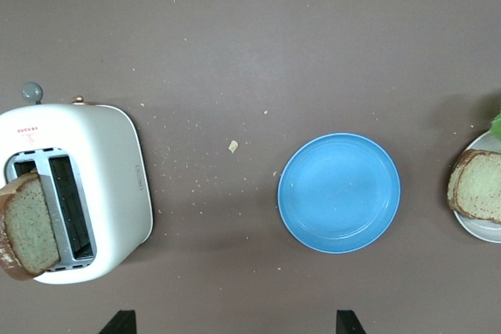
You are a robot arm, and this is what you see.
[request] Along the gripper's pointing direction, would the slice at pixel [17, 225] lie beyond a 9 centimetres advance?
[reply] yes
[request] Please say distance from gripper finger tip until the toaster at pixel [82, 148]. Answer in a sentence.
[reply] Distance is 32.0 centimetres.
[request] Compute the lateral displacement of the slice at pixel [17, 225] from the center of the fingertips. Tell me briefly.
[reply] From here, 24.3 centimetres left.
